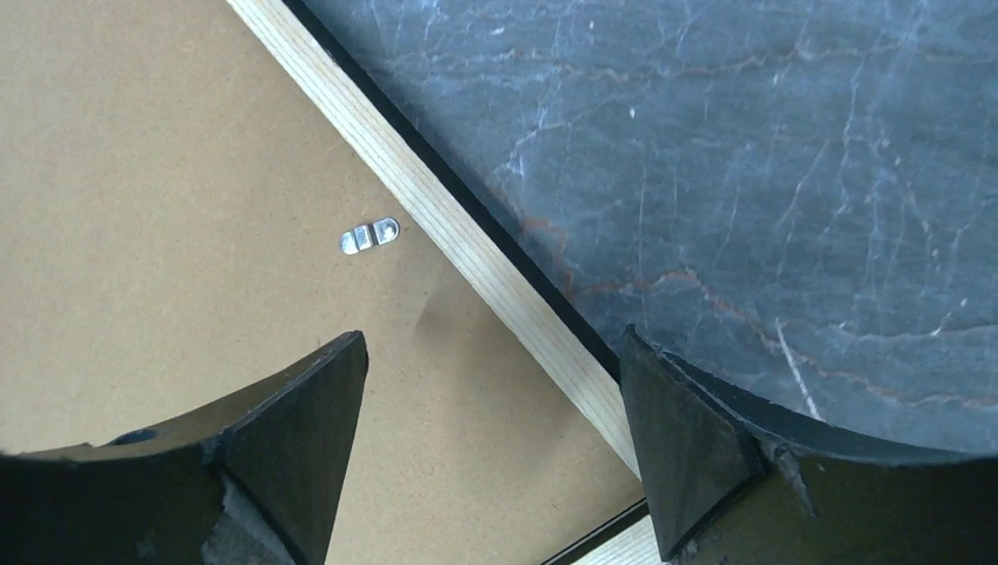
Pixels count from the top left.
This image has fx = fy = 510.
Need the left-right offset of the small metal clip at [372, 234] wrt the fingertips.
left: 4.1 cm
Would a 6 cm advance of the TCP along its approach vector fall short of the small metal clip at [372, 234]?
nope
